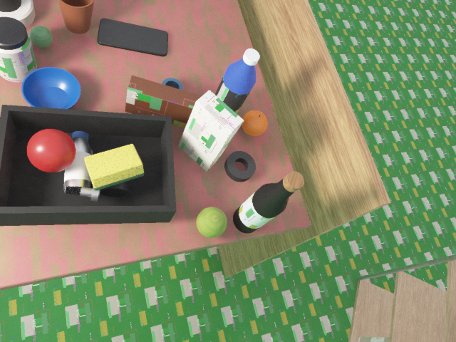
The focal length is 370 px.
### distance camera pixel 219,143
~69.6 cm

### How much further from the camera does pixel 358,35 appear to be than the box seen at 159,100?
~187.1 cm

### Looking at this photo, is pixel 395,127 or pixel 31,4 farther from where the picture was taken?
pixel 395,127

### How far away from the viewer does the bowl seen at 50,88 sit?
~76.6 cm

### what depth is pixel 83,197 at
~70.0 cm

